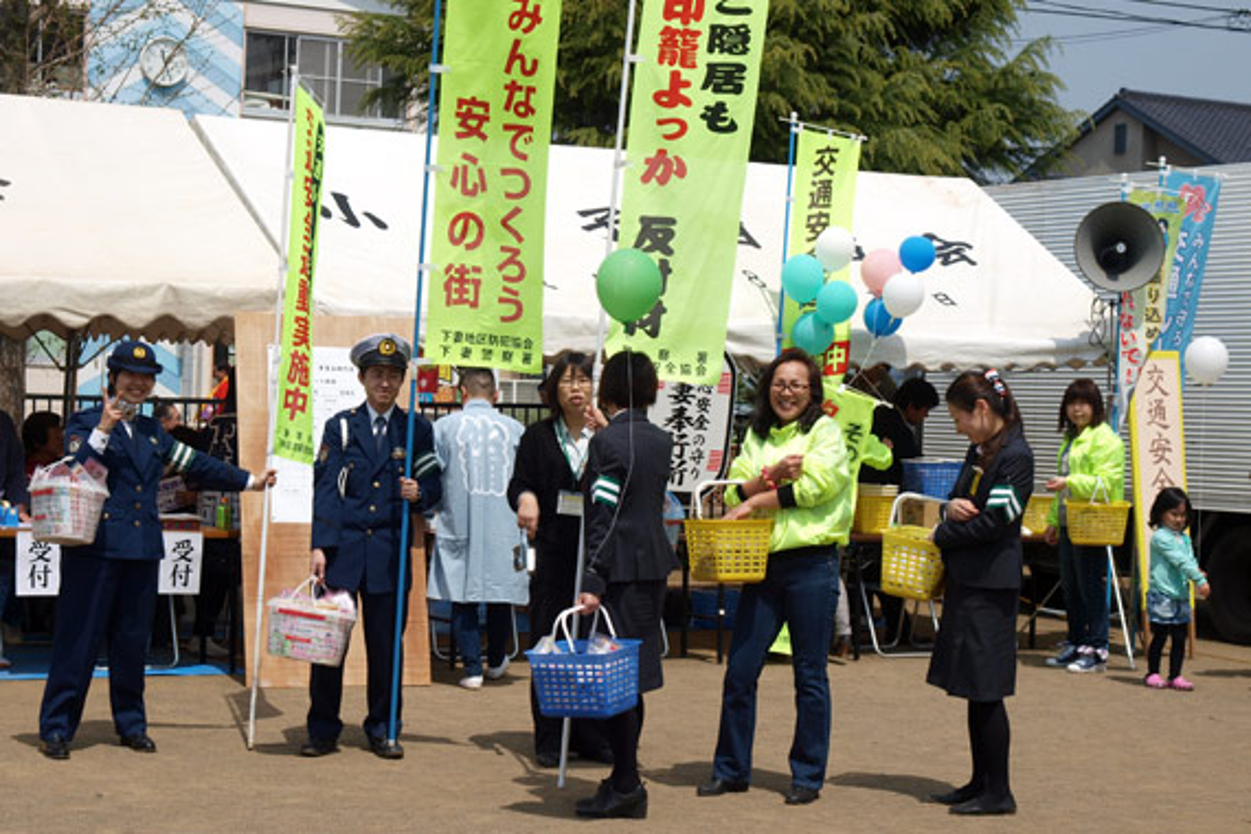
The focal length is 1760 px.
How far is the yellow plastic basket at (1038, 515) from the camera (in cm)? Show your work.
Edges: (1040, 494), (1034, 535)
Real span ≈ 30.4 cm
Span in pixels = √((1040 − 1034)² + (535 − 494)²) = 41 px
Distance from the camera = focal length × real span / span in pixels = 1760 × 30.4 / 41 = 1305.0 cm
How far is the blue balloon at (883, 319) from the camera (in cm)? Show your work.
Edges: (866, 305), (895, 333)
Real span ≈ 28.5 cm
Span in pixels = √((895 − 866)² + (333 − 305)²) = 40 px
Distance from the camera = focal length × real span / span in pixels = 1760 × 28.5 / 40 = 1254.0 cm
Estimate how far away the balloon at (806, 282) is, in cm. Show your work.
Edges: (803, 253), (803, 305)
Real span ≈ 34.4 cm
Span in pixels = 305 − 253 = 52 px
Distance from the camera = focal length × real span / span in pixels = 1760 × 34.4 / 52 = 1164.3 cm
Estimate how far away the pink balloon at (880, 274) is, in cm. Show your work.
Edges: (895, 251), (864, 284)
Real span ≈ 32.7 cm
Span in pixels = √((895 − 864)² + (284 − 251)²) = 45 px
Distance from the camera = focal length × real span / span in pixels = 1760 × 32.7 / 45 = 1278.9 cm
